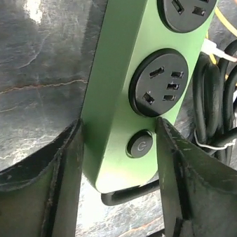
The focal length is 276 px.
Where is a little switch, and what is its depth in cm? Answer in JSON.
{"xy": [139, 144], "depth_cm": 14.2}
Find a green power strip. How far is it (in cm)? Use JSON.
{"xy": [130, 40], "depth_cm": 11.8}
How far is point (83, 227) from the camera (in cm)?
19.9
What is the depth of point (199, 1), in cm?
12.4
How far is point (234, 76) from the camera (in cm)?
18.9
